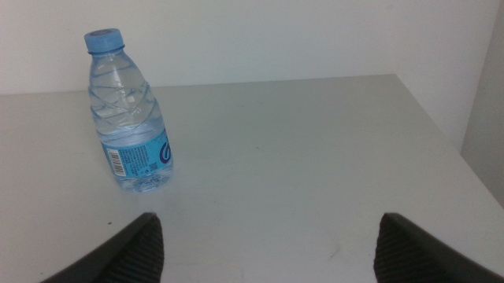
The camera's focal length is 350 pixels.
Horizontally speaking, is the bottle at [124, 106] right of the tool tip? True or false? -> False.
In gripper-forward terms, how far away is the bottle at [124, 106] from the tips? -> 0.224 metres.
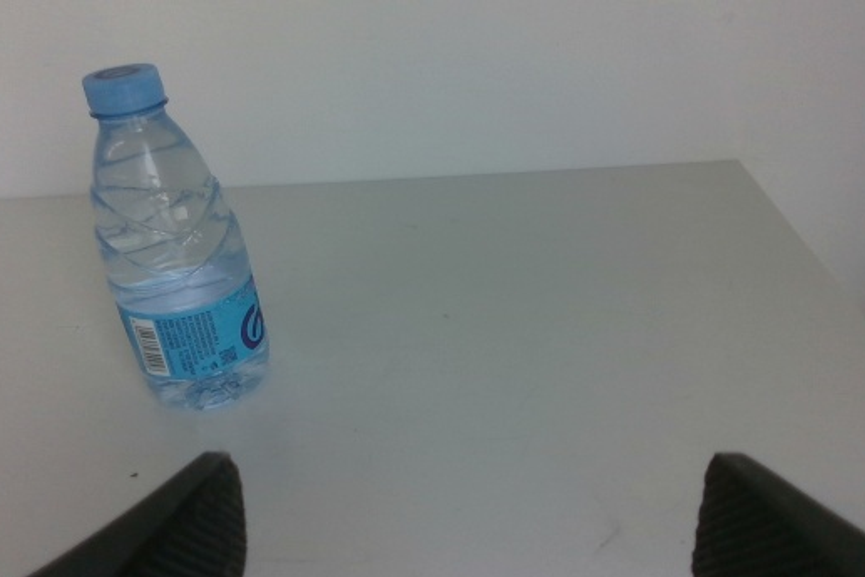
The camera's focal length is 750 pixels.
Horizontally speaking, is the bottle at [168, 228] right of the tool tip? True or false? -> False.
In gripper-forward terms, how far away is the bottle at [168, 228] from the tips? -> 0.226 metres.
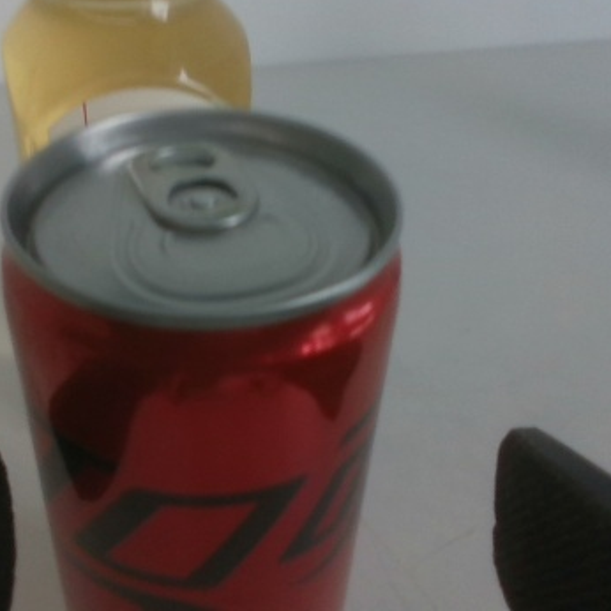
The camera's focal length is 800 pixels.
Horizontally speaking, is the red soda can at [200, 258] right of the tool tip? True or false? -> False.
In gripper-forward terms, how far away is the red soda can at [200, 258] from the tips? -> 0.032 metres.
